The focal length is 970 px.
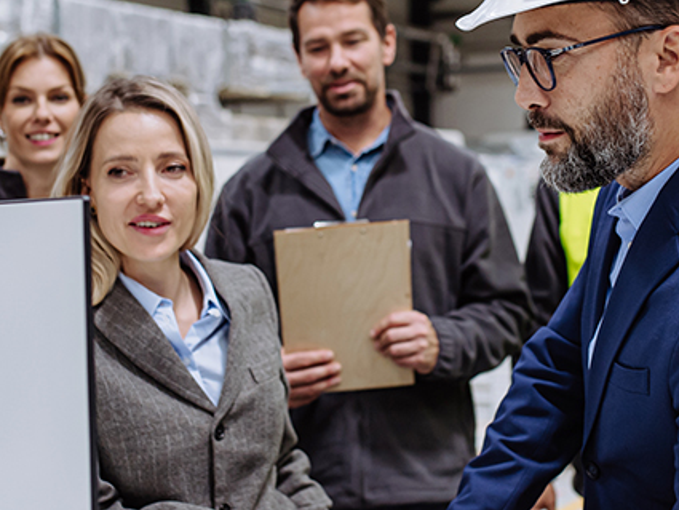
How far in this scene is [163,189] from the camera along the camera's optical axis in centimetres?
166

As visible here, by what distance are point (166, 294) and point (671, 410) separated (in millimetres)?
933

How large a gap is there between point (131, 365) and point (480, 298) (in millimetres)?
978

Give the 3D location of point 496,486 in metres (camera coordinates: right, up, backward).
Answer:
(0.22, -0.33, -1.38)

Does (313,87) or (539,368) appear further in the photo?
(313,87)

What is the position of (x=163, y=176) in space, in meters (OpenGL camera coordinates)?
(-0.29, 0.13, -1.69)

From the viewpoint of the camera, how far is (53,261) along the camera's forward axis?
2.65ft

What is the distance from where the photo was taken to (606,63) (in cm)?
121

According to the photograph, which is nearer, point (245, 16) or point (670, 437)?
point (670, 437)

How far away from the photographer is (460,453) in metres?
2.24

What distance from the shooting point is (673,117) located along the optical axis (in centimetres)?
123

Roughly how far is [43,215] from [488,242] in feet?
5.29

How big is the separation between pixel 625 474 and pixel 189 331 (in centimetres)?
82

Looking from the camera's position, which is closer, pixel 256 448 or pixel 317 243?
pixel 256 448

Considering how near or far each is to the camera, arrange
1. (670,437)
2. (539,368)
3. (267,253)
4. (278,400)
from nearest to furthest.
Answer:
(670,437) < (539,368) < (278,400) < (267,253)

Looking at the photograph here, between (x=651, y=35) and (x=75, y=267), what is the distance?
0.78 metres

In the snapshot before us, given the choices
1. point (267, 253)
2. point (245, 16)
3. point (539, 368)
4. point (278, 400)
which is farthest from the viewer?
point (245, 16)

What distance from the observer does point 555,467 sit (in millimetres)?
1413

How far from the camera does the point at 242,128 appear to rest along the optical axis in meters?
8.13

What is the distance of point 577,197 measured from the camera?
2431 millimetres

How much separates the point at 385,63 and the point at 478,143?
10333 millimetres

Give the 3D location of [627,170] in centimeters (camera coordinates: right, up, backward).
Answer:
(38, 11, -124)

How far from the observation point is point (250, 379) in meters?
1.67
